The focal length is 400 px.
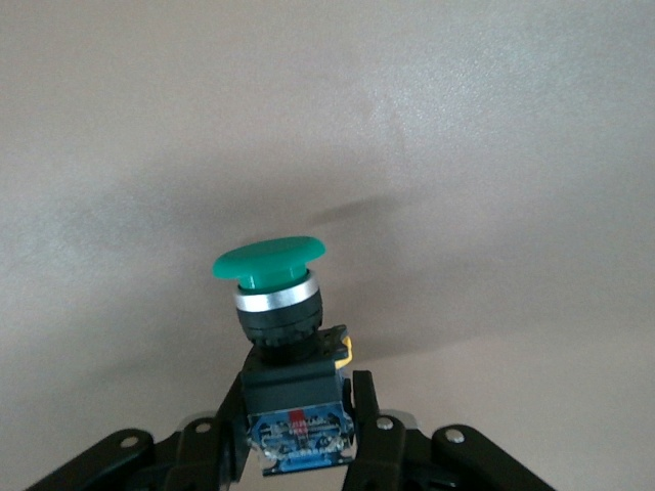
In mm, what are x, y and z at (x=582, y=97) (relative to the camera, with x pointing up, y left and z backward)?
(63, -107, -166)

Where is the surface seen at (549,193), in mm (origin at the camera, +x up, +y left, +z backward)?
(24, -98, -176)

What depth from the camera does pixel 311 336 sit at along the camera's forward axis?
0.14 meters

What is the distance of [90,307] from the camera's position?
0.635ft

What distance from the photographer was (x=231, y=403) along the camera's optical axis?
5.20 inches

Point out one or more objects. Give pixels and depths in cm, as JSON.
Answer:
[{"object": "green cap", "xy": [268, 259], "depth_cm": 13.4}]

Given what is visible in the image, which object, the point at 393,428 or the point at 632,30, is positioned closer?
the point at 393,428

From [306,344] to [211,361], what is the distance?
82mm

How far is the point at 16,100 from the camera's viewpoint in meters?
0.17

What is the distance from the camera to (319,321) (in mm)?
146

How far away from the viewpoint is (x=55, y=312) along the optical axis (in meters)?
0.20

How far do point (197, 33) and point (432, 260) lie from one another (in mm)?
142

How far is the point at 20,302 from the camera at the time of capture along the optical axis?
0.19 m

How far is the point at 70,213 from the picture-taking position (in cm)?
18.3

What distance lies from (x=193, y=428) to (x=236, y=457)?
19 mm

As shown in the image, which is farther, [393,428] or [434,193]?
[434,193]

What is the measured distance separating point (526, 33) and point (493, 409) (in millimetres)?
176

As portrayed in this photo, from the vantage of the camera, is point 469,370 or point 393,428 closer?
point 393,428
